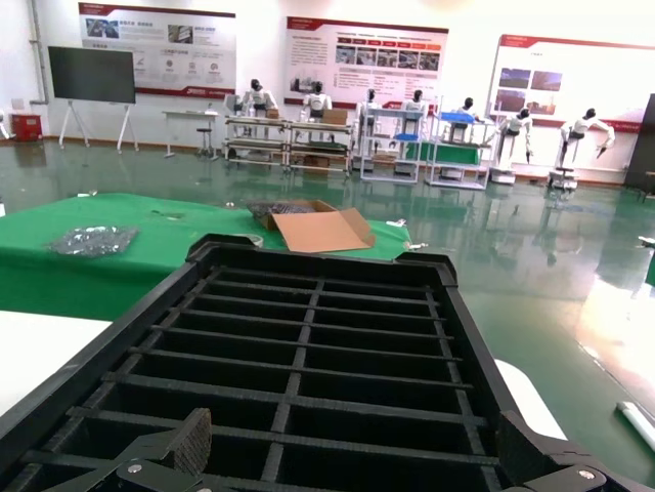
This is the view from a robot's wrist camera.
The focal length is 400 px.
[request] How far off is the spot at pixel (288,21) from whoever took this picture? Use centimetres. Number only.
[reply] 649.2
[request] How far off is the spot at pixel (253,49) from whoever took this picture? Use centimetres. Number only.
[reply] 666.5
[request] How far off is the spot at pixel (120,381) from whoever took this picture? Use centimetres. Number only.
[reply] 31.4
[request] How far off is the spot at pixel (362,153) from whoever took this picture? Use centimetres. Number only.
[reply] 645.4
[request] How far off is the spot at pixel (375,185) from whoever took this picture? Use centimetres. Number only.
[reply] 616.5
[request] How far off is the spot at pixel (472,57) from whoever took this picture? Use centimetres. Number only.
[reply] 628.2
